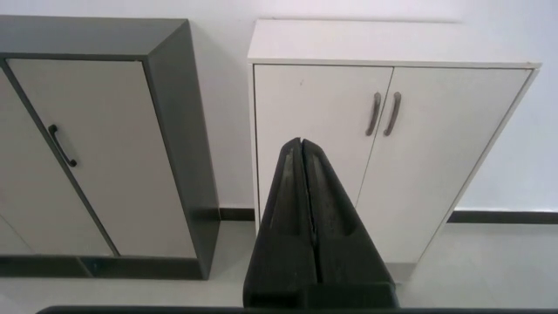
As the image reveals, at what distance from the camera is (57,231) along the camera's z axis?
0.787 meters

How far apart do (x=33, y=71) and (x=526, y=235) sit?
5.036ft

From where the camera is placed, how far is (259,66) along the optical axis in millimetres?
477

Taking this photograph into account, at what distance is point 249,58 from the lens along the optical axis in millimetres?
468

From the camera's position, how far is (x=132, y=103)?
527mm

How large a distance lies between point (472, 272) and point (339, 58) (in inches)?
36.72

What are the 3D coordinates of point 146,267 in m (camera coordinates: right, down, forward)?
(-0.399, 0.333, 0.910)

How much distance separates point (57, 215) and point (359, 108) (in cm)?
77.3

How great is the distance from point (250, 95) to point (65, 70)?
31.4cm

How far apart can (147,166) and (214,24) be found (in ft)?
1.196

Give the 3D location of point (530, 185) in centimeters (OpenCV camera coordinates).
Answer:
(92.4, 8.9, 103.7)

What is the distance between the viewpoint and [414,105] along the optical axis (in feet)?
1.700

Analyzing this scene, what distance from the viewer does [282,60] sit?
0.473m

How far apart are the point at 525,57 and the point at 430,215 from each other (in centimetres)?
38.0

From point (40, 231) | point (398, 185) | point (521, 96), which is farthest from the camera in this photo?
point (40, 231)

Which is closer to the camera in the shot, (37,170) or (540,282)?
(37,170)

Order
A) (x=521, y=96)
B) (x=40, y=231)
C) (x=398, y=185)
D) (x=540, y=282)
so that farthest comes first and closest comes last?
(x=540, y=282)
(x=40, y=231)
(x=398, y=185)
(x=521, y=96)

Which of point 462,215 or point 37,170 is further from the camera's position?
point 462,215

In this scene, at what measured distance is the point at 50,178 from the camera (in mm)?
659

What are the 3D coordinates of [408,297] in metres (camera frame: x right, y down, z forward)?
(0.422, 0.432, 0.909)

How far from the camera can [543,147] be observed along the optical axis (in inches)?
36.55

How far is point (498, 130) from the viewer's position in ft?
1.758
